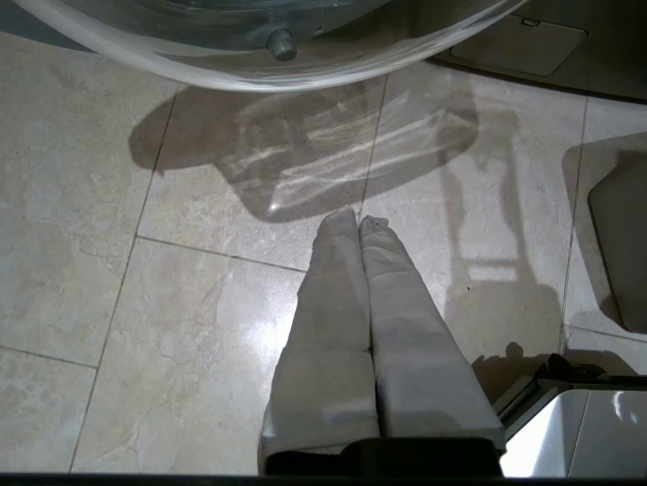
the point at (503, 223) depth value (mm): 689
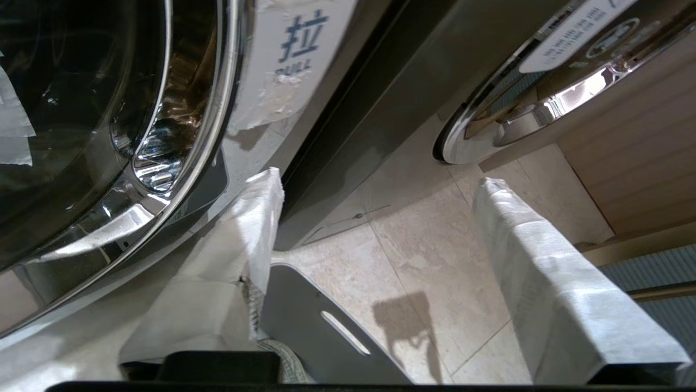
the basket at (304, 305) depth value (mm): 443
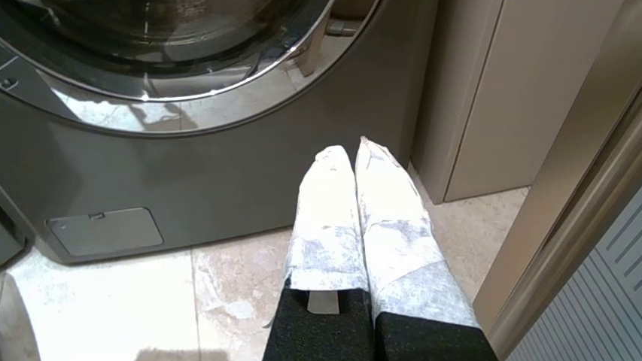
the point at (205, 70) depth value (mm): 605
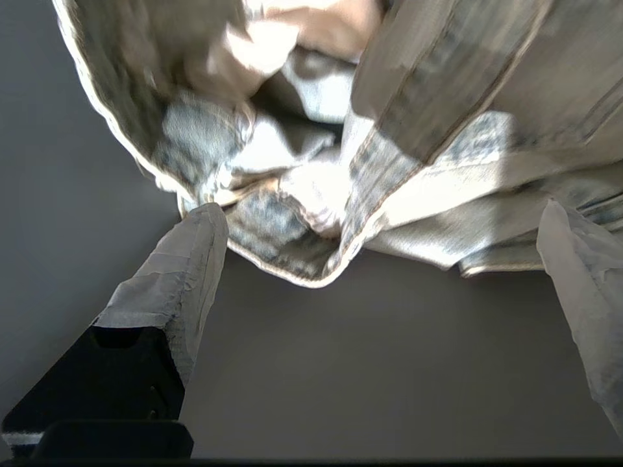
the clothes at (451, 97) depth value (mm): 180
